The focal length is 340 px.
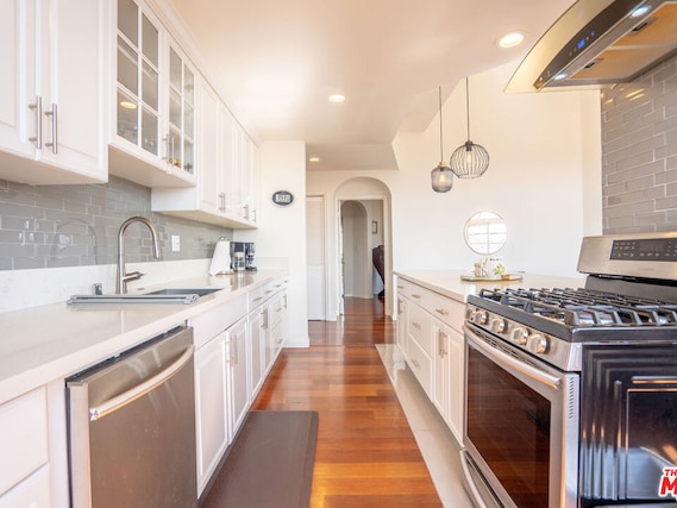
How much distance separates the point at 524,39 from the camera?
2.10m

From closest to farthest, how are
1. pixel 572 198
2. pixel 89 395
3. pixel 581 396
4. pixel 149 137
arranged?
pixel 89 395 < pixel 581 396 < pixel 149 137 < pixel 572 198

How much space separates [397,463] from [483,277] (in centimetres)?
120

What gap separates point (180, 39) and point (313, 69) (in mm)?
870

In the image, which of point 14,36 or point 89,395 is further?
point 14,36

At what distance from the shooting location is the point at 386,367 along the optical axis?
3290mm

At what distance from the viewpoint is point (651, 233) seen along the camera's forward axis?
1331 mm

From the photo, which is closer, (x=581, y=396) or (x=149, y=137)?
(x=581, y=396)

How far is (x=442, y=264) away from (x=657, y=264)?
15.0 ft

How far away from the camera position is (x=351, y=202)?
337 inches

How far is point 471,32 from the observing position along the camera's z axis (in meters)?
2.01

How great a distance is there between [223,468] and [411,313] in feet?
5.50

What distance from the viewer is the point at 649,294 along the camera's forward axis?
1.30 m

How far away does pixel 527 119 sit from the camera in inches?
229

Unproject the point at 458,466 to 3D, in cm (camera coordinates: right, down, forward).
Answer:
(62, 110, 179)

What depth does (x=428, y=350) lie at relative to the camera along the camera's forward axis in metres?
2.23

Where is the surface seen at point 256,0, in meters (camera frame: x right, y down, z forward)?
(-0.41, -1.28, 1.73)

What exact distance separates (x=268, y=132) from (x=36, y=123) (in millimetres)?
2862

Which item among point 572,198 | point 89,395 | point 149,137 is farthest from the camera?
point 572,198

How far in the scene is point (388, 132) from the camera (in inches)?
151

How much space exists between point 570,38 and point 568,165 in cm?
549

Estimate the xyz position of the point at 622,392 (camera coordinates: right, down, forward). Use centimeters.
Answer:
(73, 36, 90)

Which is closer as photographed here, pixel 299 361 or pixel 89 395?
pixel 89 395
